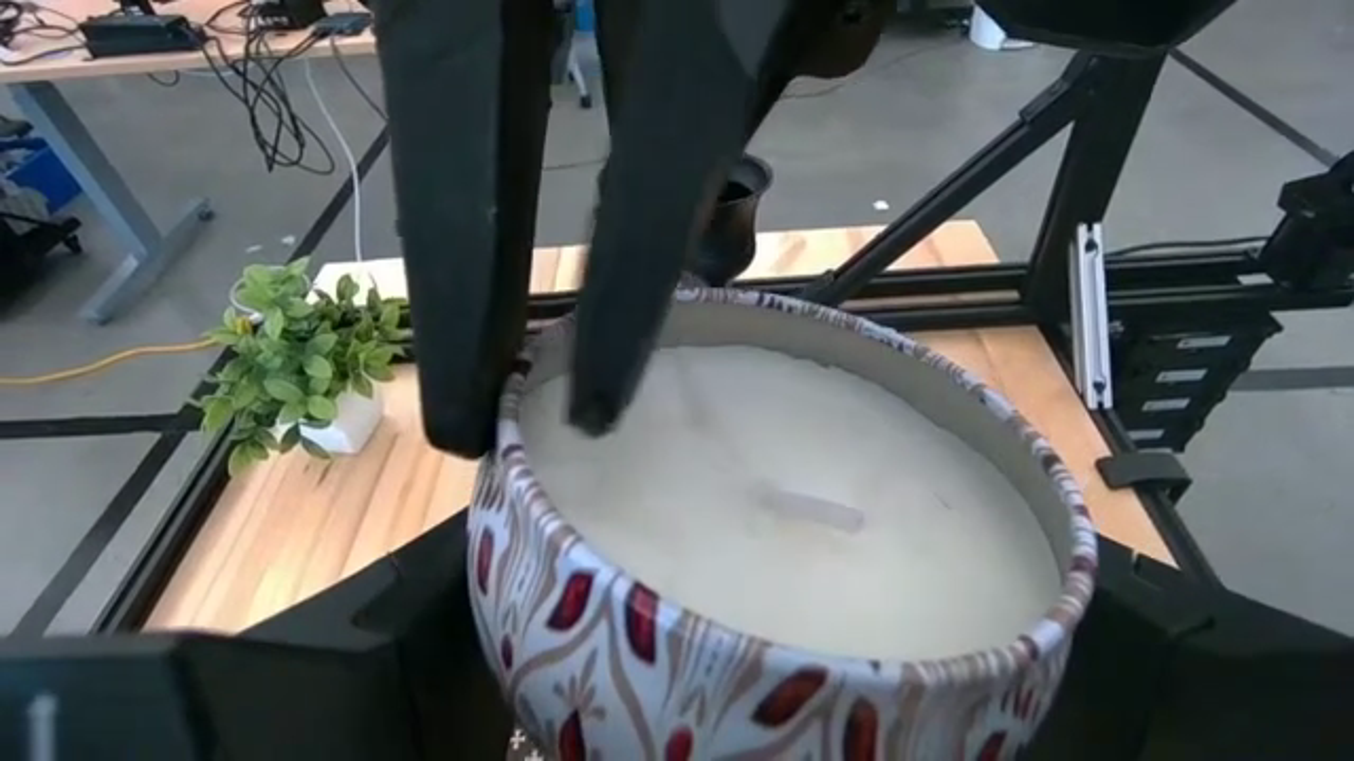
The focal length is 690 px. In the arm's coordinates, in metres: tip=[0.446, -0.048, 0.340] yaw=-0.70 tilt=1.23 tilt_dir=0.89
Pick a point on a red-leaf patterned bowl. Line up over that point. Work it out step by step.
Red-leaf patterned bowl: at (783, 508)
Spot straight below the gripper: (746, 506)
Offset right in the image ≈ 0.004 m
Offset up in the image ≈ -0.016 m
Image right, in the arm's axes = (cos(yaw), sin(yaw)) = (cos(-0.70), sin(-0.70)) = (0.765, -0.644)
Image up, in the arm's axes = (-sin(yaw), cos(yaw)) = (0.644, 0.765)
Move = offset right × image right + offset up × image up = 0.004 × (0.765, -0.644) + (-0.016) × (0.644, 0.765) = (-0.007, -0.015) m
Target = tip + move = (0.446, -0.048) + (-0.007, -0.015) = (0.439, -0.063) m
Length of the move = √((-0.007)² + (-0.015)²) = 0.017 m
Lined up before the move (within 0.02 m)? 0.017 < 0.02, so yes
